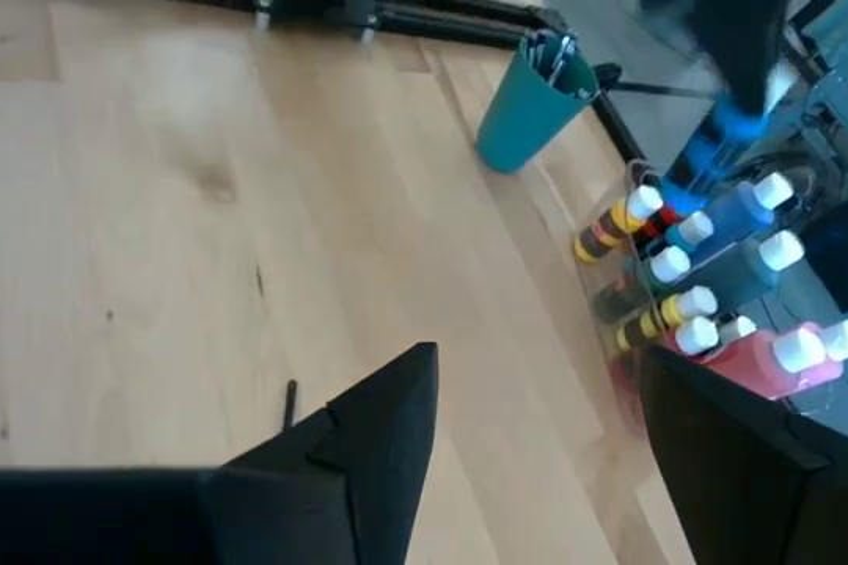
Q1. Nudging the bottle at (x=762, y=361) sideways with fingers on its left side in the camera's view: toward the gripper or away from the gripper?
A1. Away from the gripper

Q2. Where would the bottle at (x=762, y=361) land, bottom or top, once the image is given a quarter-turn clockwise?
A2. Bottom

